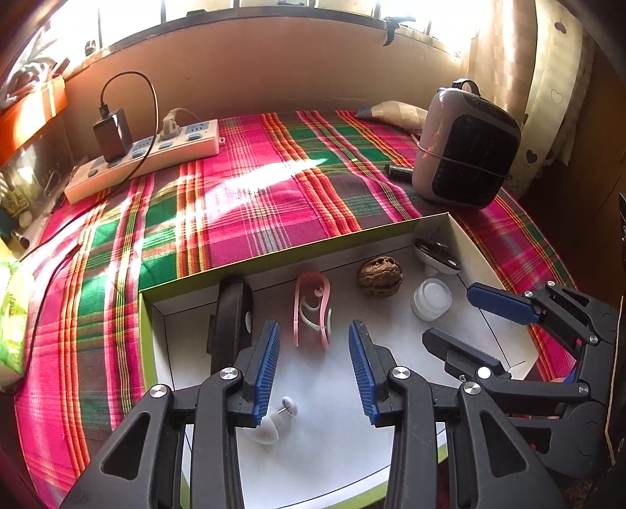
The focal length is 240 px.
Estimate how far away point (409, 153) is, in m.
0.32
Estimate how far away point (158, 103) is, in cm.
30.8
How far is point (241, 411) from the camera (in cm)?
6.4
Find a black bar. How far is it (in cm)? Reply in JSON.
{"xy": [231, 317], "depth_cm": 12.4}
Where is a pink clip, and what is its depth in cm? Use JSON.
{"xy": [311, 309], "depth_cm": 14.8}
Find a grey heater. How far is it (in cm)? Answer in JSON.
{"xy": [466, 145], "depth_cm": 17.5}
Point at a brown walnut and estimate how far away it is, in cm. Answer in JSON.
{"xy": [380, 277], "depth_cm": 15.0}
